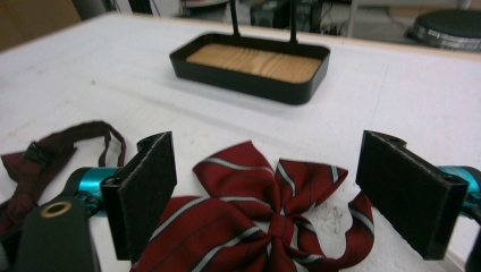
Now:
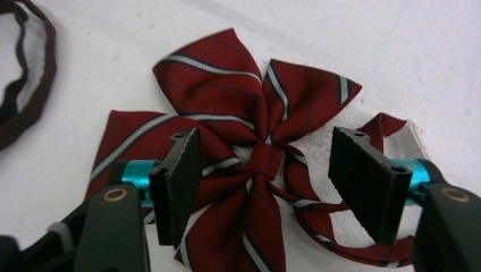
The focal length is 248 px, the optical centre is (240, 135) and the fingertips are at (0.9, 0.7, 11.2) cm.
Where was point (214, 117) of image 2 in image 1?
[239, 198]
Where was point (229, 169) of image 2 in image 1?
[252, 236]
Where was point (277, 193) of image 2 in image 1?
[292, 253]
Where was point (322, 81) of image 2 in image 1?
[318, 170]
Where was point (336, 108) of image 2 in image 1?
[331, 186]
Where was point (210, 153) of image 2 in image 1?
[236, 225]
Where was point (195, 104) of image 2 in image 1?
[225, 190]
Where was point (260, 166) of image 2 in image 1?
[277, 231]
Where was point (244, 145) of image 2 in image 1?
[263, 219]
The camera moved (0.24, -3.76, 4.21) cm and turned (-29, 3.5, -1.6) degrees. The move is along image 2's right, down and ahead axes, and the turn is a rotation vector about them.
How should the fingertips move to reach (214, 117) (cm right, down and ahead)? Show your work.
In image 1: (239, 198)
Lens distortion: small
With the camera's turn undone = (239, 198) rotated by (29, -3.5, 1.6) degrees = (224, 69)
Shift in y = 69 - 117 = -48 px
Pixels from centre = 69 - 135 = -66 px
Depth = (focal length * move down - pixels from centre * move ahead) / shift = (248 * (-3.76) - (-66) * 4.21) / (-48) = (-932.48 - (-277.86)) / (-48) = -654.62 / (-48) = 13.6 cm
Right of the camera = (x - centre x) * depth / focal length = (214 - 240) * 13.6 / 248 = -1.4 cm
Down from the camera = (y - centre y) * depth / focal length = (117 - 135) * 13.6 / 248 = -1.0 cm
Offset = (right, down, depth) - fingertips = (-1.4, -1.0, 13.6) - (0.9, 0.7, 11.2) = (-2.3, -1.7, 2.4) cm
Between the fingers? no
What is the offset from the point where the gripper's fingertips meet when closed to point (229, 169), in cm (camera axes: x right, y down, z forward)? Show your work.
In image 1: (252, 236)
Lens distortion: small
With the camera's turn undone = (252, 236) rotated by (29, -3.5, 1.6) degrees = (235, 105)
Shift in y = 105 - 169 = -64 px
Pixels from centre = 105 - 135 = -30 px
Depth = (focal length * move down - pixels from centre * move ahead) / shift = (248 * (-3.76) - (-30) * 4.21) / (-64) = (-932.48 - (-126.3)) / (-64) = -806.18 / (-64) = 12.6 cm
Right of the camera = (x - centre x) * depth / focal length = (229 - 240) * 12.6 / 248 = -0.6 cm
Down from the camera = (y - centre y) * depth / focal length = (169 - 135) * 12.6 / 248 = 1.7 cm
Offset = (right, down, depth) - fingertips = (-0.6, 1.7, 12.6) - (0.9, 0.7, 11.2) = (-1.5, 1.0, 1.4) cm
Between the fingers? maybe
